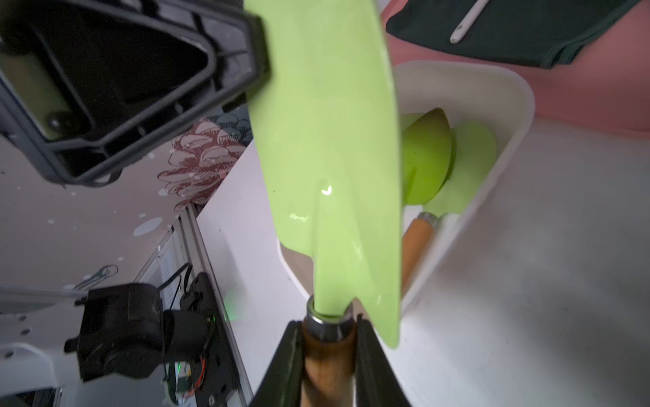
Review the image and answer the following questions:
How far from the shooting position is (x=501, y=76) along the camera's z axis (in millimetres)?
182

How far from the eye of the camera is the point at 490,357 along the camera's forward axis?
0.568ft

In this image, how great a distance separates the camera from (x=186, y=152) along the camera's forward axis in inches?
19.59

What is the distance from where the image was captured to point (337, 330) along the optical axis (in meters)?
0.070

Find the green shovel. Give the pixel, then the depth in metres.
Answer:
(333, 158), 0.064 metres

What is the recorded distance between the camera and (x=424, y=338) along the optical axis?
0.200 m

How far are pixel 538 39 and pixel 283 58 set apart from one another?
30.5cm

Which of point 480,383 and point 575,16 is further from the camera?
point 575,16

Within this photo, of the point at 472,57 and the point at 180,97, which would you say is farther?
the point at 472,57

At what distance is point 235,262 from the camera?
375mm

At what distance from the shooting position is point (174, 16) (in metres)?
0.060

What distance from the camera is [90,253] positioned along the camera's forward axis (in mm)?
481

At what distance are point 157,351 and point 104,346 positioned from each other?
52 mm

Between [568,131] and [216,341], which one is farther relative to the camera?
[216,341]

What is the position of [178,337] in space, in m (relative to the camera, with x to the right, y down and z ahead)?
(-0.187, 0.162, 0.290)

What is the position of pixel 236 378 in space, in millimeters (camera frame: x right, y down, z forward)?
(-110, 206, 284)

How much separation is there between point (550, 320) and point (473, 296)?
0.153ft

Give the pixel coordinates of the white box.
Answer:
(474, 88)

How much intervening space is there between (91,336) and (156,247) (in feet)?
1.235
